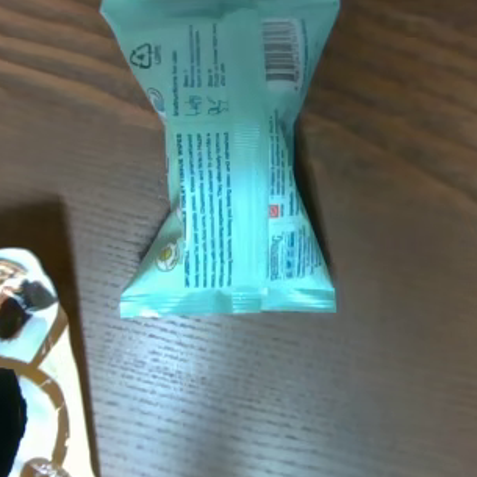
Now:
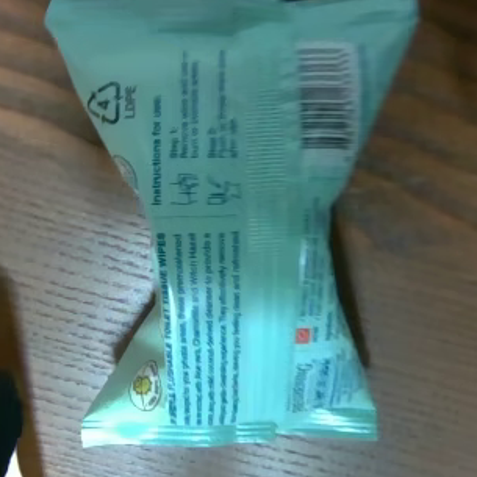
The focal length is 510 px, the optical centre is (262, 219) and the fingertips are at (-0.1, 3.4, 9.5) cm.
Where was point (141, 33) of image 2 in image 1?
[163, 17]
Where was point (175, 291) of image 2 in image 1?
[189, 172]
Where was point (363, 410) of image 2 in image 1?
[325, 291]
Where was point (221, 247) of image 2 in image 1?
[217, 142]
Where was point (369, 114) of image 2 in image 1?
[309, 61]
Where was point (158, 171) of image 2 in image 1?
[176, 95]
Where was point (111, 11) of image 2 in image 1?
[143, 4]
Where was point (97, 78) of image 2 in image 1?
[136, 42]
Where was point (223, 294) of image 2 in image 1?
[219, 175]
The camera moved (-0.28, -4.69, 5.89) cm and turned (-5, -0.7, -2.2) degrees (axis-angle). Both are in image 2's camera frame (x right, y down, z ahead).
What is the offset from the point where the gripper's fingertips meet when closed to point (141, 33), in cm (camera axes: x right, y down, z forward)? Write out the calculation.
Same point in image 1: (163, 17)
Lens distortion: small
Without the rotation = (163, 17) rotated by (5, 0.7, 2.2) degrees = (175, -40)
Disparity in y = -40 - 33 = -73 px
Pixels from centre = -40 - 219 = -259 px
Depth = (focal length * move down - pixels from centre * move ahead) / disparity = (510 * (-4.69) - (-259) * 5.89) / (-73) = (-2391.9 - (-1525.51)) / (-73) = -866.39 / (-73) = 11.9 cm
Right of the camera = (x - centre x) * depth / focal length = (141 - 262) * 11.9 / 510 = -2.8 cm
Down from the camera = (y - centre y) * depth / focal length = (33 - 219) * 11.9 / 510 = -4.3 cm
From the fingertips = (right, down, depth) - fingertips = (-2.8, -4.3, 11.9) - (-0.1, 3.4, 9.5) = (-2.7, -7.7, 2.4) cm
Would closing now pinch that exact spot? no
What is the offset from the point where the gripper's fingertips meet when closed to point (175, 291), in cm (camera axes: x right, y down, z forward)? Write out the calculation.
Same point in image 1: (189, 172)
Lens distortion: small
Without the rotation = (189, 172) rotated by (5, 0.7, 2.2) degrees = (197, 124)
Disparity in y = 124 - 291 = -167 px
Pixels from centre = 124 - 219 = -95 px
Depth = (focal length * move down - pixels from centre * move ahead) / disparity = (510 * (-4.69) - (-95) * 5.89) / (-167) = (-2391.9 - (-559.55)) / (-167) = -1832.35 / (-167) = 11.0 cm
Right of the camera = (x - centre x) * depth / focal length = (175 - 262) * 11.0 / 510 = -1.9 cm
Down from the camera = (y - centre y) * depth / focal length = (291 - 219) * 11.0 / 510 = 1.6 cm
From the fingertips = (right, down, depth) - fingertips = (-1.9, 1.6, 11.0) - (-0.1, 3.4, 9.5) = (-1.8, -1.8, 1.5) cm
Would closing now pinch that exact spot? no
